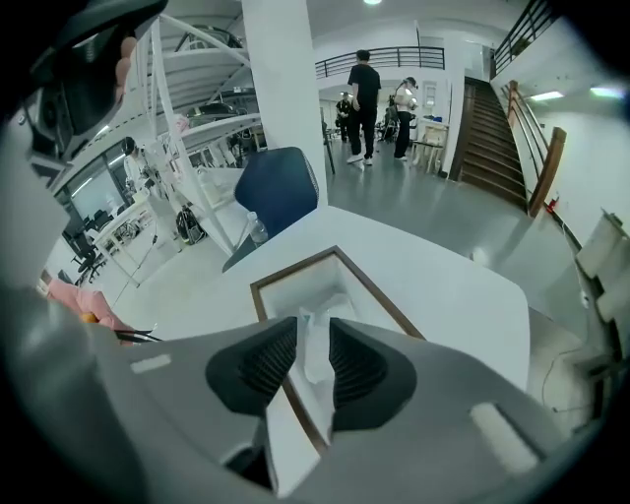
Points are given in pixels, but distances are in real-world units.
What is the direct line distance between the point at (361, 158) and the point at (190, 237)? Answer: 2.808 m
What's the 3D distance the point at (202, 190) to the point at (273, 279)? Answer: 0.766 m
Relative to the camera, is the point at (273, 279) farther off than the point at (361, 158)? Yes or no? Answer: no
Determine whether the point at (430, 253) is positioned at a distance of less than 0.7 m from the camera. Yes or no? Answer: yes
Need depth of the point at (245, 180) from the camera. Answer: 0.693 m
